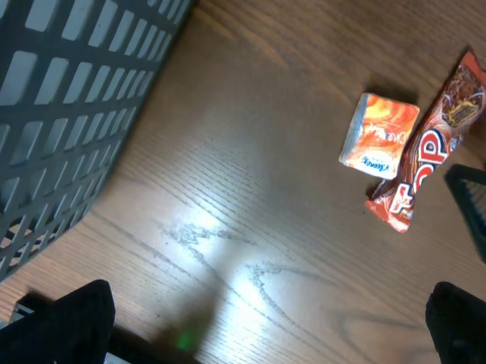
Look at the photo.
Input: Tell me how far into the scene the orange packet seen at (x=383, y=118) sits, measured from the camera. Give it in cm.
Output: Maybe 31 cm.
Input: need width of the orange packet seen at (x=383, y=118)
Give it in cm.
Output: Approximately 6 cm.
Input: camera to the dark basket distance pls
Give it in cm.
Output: Looks like 16 cm.
